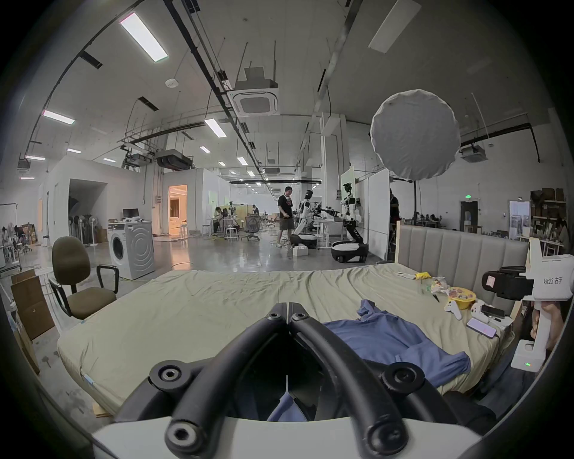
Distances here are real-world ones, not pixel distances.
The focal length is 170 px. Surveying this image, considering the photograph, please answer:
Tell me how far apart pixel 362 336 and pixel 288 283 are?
0.61 meters

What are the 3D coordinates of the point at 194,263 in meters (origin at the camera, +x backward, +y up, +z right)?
(-3.060, -0.668, -1.861)

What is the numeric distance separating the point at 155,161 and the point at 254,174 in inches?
187.35

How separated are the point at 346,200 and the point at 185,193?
6.92m

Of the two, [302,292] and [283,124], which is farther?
[283,124]

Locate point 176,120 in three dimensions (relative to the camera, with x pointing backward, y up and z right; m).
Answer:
(-5.081, 4.531, -4.576)

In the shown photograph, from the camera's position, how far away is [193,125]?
405.5cm

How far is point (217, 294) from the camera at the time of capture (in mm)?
851

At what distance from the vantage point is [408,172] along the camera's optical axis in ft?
4.06

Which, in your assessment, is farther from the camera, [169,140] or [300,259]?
[169,140]

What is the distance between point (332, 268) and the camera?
280.7 cm

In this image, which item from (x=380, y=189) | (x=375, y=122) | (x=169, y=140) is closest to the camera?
(x=375, y=122)

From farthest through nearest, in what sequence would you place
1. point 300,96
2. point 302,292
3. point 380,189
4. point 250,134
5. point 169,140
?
1. point 250,134
2. point 169,140
3. point 300,96
4. point 380,189
5. point 302,292

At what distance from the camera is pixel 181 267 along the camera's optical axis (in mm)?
2730

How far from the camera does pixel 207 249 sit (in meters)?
4.41

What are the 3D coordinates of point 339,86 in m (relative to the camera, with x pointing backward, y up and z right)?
(-4.050, 4.646, 1.692)

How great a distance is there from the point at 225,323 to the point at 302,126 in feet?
26.46

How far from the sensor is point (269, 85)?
2.47m

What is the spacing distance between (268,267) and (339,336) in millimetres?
2557

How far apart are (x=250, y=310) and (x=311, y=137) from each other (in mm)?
7883

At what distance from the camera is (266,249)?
446.3cm

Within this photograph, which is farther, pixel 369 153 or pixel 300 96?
pixel 369 153

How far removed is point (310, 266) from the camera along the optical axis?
9.735 feet
